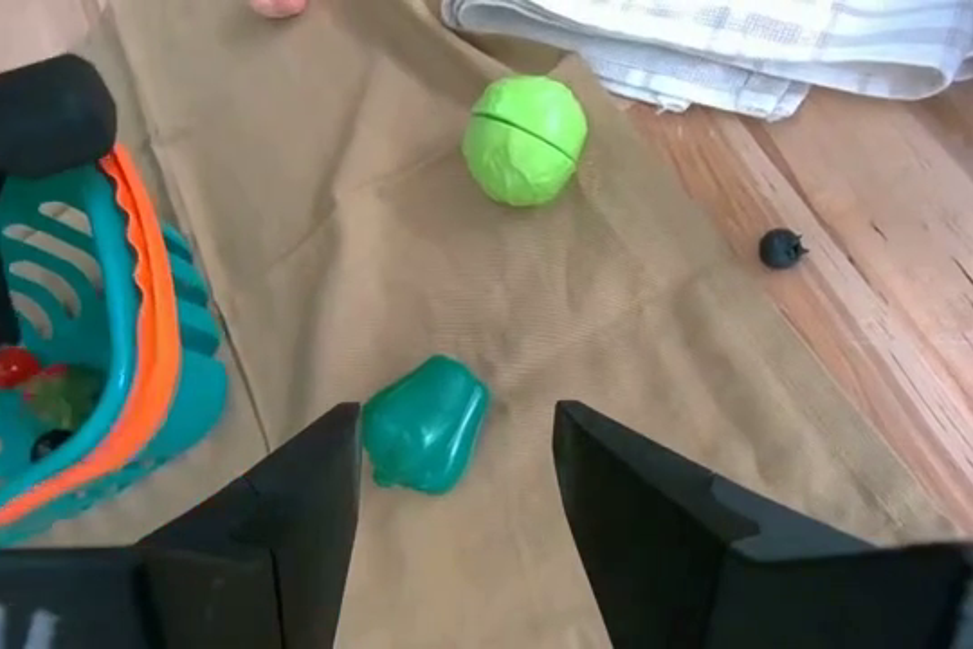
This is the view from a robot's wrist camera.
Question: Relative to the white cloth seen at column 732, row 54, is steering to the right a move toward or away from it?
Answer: toward

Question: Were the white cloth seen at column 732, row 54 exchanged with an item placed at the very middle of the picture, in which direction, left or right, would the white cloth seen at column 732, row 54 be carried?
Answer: left

